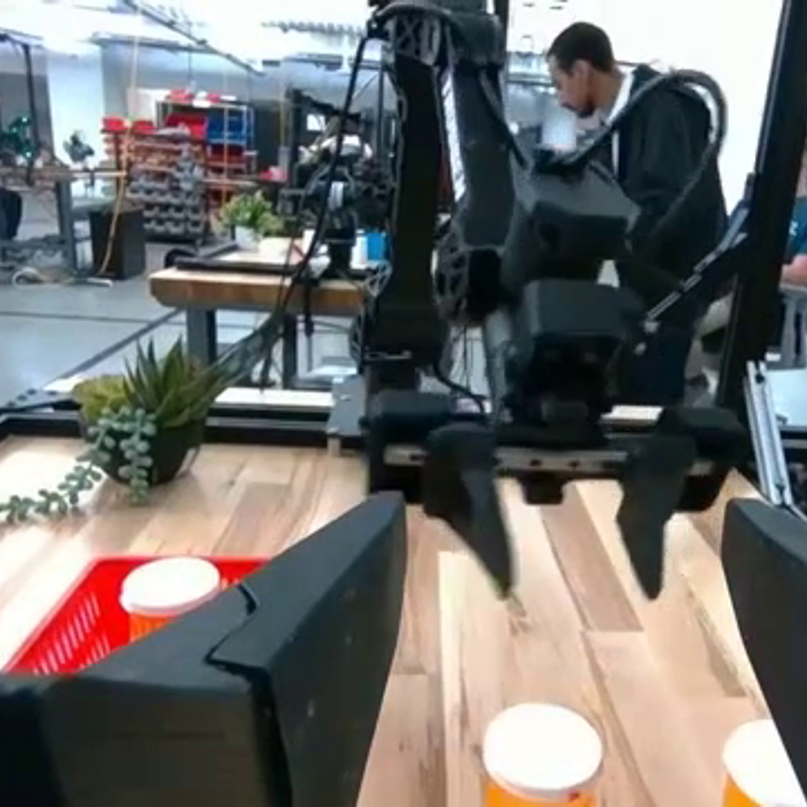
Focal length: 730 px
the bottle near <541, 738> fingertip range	20.7 cm
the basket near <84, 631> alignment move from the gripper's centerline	left by 22.4 cm, then down by 17.2 cm
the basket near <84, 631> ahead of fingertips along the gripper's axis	20.4 cm
